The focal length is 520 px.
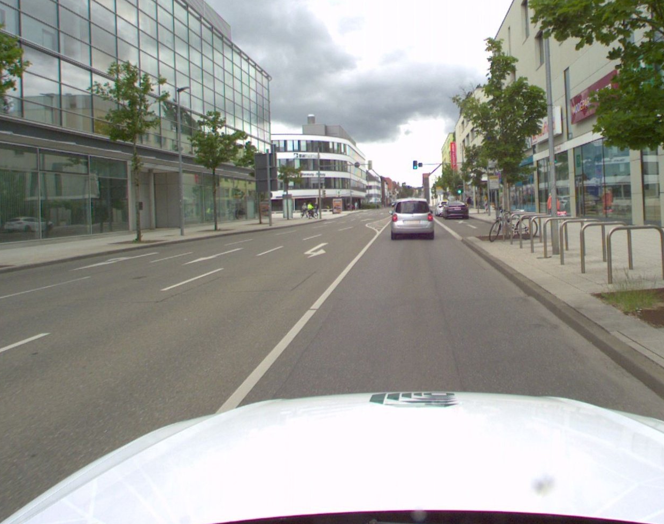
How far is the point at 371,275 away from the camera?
10.6 meters

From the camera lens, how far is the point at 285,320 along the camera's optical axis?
22.6ft

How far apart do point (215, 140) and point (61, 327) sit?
26.1 m

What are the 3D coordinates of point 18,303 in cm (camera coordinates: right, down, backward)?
(-550, 64, -1039)

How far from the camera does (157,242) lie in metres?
25.5

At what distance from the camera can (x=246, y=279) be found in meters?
11.0

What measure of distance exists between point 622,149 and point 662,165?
39.3ft

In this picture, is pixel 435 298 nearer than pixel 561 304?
No

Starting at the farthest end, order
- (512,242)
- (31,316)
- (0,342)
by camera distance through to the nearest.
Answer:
(512,242) → (31,316) → (0,342)

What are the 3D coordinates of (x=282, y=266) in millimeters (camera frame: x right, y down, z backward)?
(-1113, 68, -12773)

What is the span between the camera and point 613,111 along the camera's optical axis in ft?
21.1

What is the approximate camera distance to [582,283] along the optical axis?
25.3ft

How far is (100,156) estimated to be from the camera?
29.0m

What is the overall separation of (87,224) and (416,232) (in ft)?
58.8

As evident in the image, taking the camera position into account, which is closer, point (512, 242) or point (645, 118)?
point (645, 118)

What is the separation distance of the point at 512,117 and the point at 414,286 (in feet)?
31.4

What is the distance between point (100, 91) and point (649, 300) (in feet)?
78.8

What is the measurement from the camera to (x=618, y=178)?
19.5m

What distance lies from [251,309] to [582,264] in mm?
6032

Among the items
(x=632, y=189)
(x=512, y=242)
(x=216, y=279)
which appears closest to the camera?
(x=216, y=279)

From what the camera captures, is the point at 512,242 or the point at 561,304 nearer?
the point at 561,304

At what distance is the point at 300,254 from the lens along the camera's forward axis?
618 inches

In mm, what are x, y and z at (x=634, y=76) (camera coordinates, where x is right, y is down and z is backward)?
(3434, -2063, -5266)
